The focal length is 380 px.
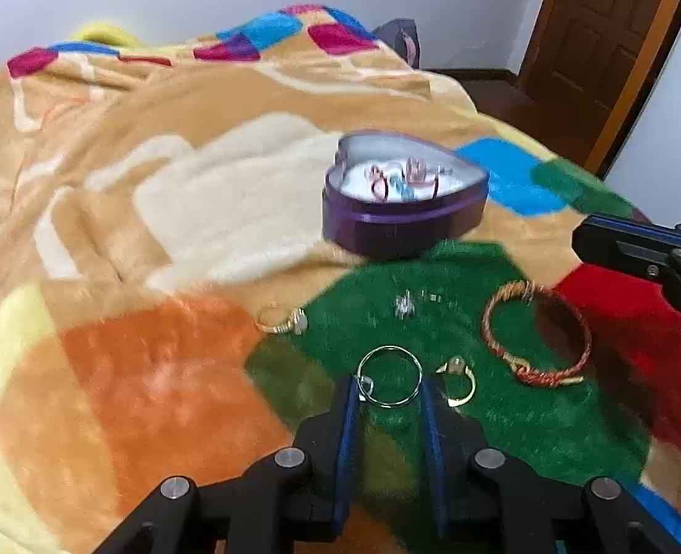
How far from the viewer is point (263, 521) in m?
0.057

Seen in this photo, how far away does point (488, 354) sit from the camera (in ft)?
0.548

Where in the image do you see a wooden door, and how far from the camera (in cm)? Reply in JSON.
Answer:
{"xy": [608, 3], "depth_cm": 111.1}

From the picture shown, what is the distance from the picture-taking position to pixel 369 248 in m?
0.203

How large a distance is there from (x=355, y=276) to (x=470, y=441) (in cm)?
12.9

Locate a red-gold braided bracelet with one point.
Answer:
(537, 341)

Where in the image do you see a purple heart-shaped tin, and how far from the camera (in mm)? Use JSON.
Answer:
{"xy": [403, 201], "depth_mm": 187}

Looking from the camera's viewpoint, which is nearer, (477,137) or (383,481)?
(383,481)

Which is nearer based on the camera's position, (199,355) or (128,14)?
(199,355)

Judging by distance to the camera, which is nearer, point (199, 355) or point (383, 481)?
point (383, 481)

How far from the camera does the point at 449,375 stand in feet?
0.525

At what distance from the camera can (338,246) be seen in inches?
8.23

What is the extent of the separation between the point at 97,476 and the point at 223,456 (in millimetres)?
48

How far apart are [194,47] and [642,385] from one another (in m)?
0.845

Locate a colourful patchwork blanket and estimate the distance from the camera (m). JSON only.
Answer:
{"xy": [156, 362], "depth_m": 0.153}

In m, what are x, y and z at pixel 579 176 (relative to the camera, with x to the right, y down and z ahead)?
(0.223, -0.099, 0.302)

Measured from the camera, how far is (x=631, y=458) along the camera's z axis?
124mm

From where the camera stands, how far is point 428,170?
23.4 cm

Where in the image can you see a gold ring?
[457, 381]

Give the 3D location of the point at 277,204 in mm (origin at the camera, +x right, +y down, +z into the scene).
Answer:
(-42, -48, 246)

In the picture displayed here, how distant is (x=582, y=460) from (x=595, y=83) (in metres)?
2.002

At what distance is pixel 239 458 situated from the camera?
11.4 cm

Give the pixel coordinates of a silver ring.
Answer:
(389, 376)
